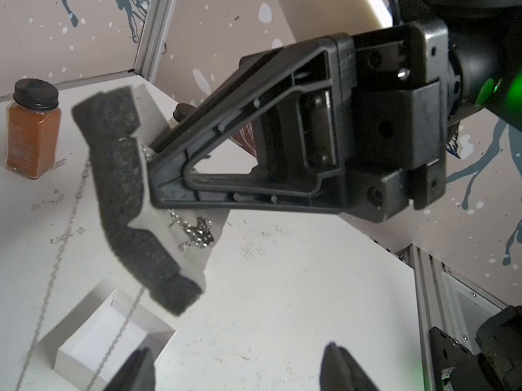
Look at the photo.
**Stitching this image onto the right end of a panorama, would the spice jar sit nearer the stitch line than the far edge?**
yes

**Is the pixel column number of the spice jar higher than that of the image's centre column?**
no

